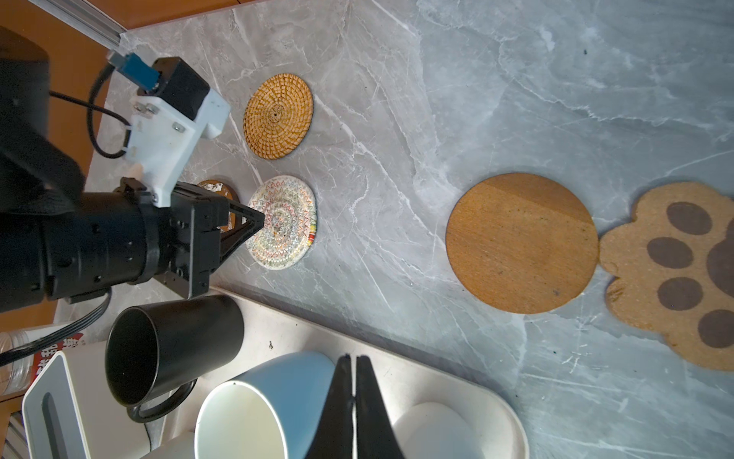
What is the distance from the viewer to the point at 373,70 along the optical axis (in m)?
0.30

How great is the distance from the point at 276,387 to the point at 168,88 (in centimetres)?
20.5

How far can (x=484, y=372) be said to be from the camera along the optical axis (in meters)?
0.22

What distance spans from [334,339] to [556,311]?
0.20m

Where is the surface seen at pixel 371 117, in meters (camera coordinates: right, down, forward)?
(0.014, -0.110, 0.289)

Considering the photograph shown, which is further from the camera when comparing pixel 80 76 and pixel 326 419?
pixel 80 76

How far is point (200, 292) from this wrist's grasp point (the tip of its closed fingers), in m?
0.14

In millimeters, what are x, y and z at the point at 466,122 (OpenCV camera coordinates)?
(105, -91, 251)

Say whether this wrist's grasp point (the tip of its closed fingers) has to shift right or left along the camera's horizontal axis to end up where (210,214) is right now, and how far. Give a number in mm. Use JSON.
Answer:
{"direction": "left", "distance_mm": 99}

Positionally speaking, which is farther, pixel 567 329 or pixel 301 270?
pixel 301 270

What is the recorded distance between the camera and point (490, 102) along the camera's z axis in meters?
0.24

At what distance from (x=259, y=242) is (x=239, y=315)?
0.09 meters

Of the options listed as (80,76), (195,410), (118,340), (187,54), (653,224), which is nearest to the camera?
(653,224)

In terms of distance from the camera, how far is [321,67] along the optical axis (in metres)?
0.32

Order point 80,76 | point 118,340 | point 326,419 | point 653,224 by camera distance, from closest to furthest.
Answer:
1. point 326,419
2. point 653,224
3. point 118,340
4. point 80,76

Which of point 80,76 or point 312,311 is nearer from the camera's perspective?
point 312,311

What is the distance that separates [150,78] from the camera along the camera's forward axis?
0.17m

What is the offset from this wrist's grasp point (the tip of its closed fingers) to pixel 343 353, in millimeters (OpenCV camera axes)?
(-14, 74, 168)

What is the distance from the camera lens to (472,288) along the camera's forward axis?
22.1cm

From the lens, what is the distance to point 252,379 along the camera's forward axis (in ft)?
0.61

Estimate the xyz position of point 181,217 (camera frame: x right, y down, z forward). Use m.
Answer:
(-0.117, -0.003, 0.171)

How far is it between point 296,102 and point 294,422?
1.015 ft

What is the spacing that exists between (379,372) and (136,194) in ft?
0.78

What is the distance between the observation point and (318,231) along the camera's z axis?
0.29m

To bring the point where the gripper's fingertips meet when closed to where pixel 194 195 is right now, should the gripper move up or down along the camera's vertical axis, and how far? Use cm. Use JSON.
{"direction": "up", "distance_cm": 6.8}

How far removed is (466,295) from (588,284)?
0.09 metres

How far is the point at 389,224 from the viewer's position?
0.866 feet
